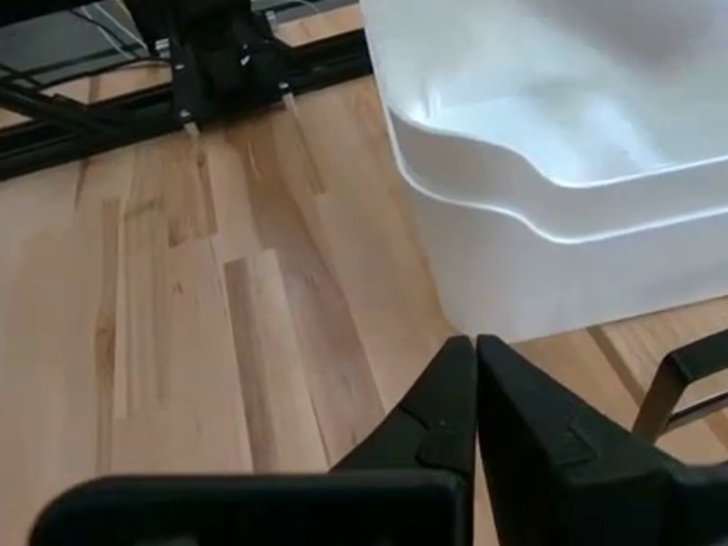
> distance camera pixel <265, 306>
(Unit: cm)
43.9 centimeters.
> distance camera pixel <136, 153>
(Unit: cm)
61.2 centimeters.
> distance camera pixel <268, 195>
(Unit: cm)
52.5 centimeters.
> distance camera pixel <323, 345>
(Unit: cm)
40.4 centimeters.
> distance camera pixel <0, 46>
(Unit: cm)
92.1 centimeters.
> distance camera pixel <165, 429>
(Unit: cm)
38.5 centimeters.
